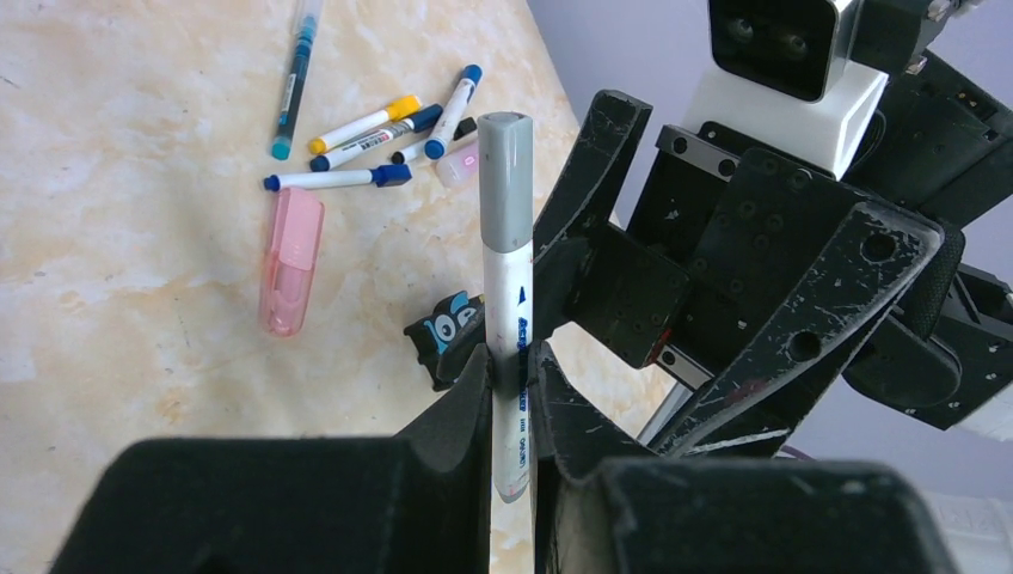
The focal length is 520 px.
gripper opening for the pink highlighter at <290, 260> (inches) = 1.0
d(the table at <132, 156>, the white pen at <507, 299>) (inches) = 8.8
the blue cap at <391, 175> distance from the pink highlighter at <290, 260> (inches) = 4.1
